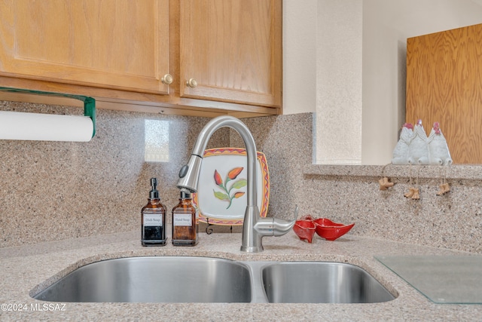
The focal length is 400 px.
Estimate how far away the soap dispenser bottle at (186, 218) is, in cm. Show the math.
Edge pixels: (184, 190), (184, 246)
Real span: about 16.5 cm
Apparent span = 246 - 190 = 56 px
Distance = focal length * real span / apparent span = 400 * 16.5 / 56 = 117.9 cm
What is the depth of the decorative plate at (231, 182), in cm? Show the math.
Edge pixels: (231, 147), (231, 226)
Real span: about 28.3 cm
Apparent span = 226 - 147 = 79 px
Distance = focal length * real span / apparent span = 400 * 28.3 / 79 = 143.3 cm
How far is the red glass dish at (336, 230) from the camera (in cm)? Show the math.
Edge pixels: (313, 220), (353, 227)
Real span: about 12.4 cm
Apparent span = sqrt((353 - 313)^2 + (227 - 220)^2) = 41 px
Distance = focal length * real span / apparent span = 400 * 12.4 / 41 = 121.0 cm
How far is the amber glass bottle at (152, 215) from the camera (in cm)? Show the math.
Edge pixels: (154, 177), (153, 245)
Real span: about 20.1 cm
Apparent span = sqrt((154 - 153)^2 + (245 - 177)^2) = 68 px
Distance = focal length * real span / apparent span = 400 * 20.1 / 68 = 118.2 cm
